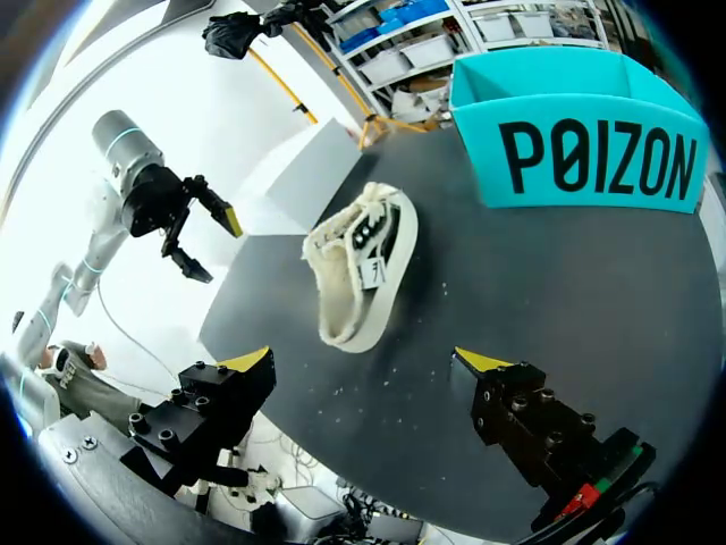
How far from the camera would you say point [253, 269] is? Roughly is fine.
24 inches
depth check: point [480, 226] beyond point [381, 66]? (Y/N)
N
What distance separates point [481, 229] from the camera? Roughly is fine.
11 inches
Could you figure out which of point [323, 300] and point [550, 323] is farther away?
point [323, 300]
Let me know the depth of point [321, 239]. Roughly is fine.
12 inches
